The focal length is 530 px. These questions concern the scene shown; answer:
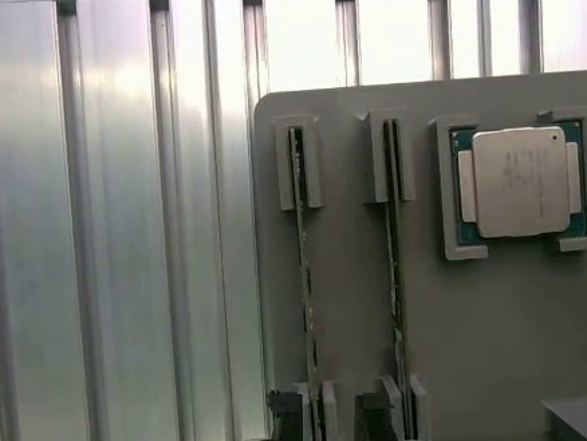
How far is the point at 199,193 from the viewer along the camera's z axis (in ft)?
0.759

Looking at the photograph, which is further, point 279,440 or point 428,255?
point 428,255

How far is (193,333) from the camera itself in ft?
0.760

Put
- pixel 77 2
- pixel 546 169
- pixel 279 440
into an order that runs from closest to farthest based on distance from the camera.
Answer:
pixel 279 440 < pixel 546 169 < pixel 77 2

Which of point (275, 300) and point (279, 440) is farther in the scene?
point (275, 300)

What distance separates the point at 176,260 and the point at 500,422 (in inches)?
6.22

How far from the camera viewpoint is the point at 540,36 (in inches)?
9.01

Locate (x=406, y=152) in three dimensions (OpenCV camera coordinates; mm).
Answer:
(43, -26, 198)

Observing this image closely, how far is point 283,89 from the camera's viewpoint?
0.751 feet

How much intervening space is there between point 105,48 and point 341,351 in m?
0.164

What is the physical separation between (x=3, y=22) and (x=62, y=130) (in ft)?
0.170

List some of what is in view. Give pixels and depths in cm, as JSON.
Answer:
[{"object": "processor", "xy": [522, 181], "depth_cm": 20.8}, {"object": "ram", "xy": [308, 304], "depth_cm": 21.1}]

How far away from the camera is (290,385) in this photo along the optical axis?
0.227 metres

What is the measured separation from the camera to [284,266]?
0.226 m

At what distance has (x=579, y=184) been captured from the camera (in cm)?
21.0

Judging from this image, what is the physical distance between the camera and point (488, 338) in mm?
222

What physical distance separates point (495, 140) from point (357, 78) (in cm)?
6.4

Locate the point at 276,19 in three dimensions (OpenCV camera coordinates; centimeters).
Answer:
(-0.7, -8.6, 22.9)
